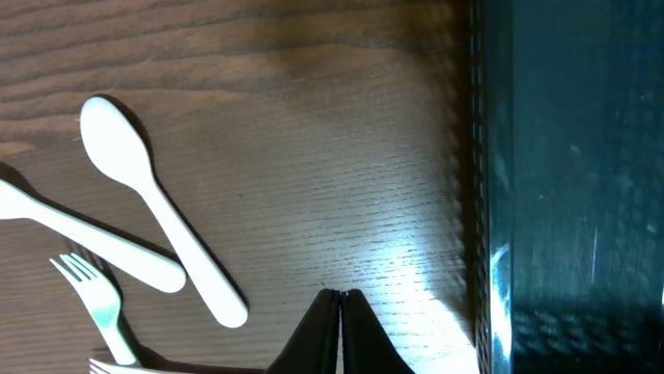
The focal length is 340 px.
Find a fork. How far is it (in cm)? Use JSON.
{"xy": [93, 286], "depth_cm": 21.8}
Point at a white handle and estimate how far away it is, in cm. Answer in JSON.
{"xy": [224, 302], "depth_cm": 21.5}
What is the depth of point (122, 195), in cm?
20.5
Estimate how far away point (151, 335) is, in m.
0.232
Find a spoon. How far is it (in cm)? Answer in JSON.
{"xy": [116, 150], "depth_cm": 19.0}
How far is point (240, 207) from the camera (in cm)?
20.0
